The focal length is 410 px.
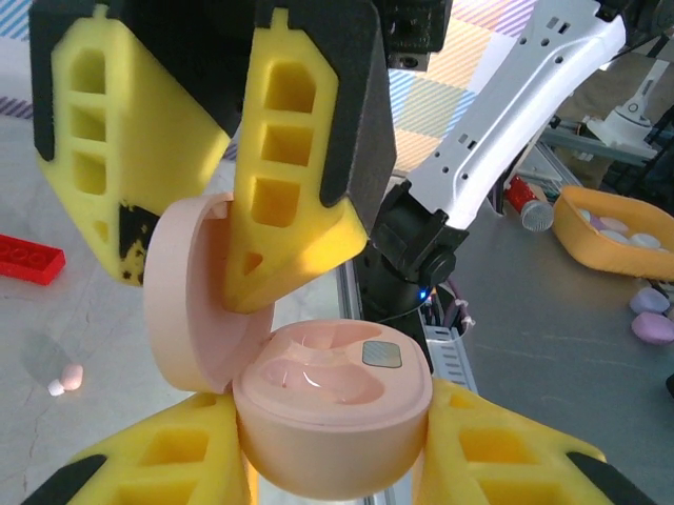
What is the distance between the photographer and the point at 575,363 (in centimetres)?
50.3

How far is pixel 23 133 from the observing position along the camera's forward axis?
0.54m

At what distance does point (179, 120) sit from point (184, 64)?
0.047 feet

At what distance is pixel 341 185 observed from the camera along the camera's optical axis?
80mm

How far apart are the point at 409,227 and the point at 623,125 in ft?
3.50

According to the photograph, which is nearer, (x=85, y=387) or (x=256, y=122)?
(x=256, y=122)

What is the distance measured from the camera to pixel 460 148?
35.5 centimetres

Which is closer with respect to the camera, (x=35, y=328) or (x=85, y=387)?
(x=85, y=387)

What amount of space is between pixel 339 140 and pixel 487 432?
0.06 metres

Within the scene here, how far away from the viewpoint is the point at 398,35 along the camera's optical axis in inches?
4.25

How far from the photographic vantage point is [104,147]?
0.09 metres

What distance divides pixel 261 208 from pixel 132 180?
0.109 feet

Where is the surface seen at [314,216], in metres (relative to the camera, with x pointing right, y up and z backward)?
(-0.003, 0.008, -0.083)

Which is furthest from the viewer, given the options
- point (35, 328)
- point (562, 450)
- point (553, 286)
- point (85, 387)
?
point (553, 286)

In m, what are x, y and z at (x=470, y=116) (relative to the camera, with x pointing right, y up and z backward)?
(0.120, 0.118, -0.354)

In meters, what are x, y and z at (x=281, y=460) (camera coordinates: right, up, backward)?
(-0.008, -0.034, -0.068)

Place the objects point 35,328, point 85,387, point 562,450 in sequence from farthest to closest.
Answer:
point 35,328 > point 85,387 > point 562,450

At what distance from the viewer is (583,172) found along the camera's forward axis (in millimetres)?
1139

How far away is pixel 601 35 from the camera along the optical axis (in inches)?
11.56

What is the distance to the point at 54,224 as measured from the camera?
0.44 metres

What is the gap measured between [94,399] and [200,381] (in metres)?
0.32

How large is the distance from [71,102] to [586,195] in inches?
31.86

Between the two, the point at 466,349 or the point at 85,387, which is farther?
the point at 466,349
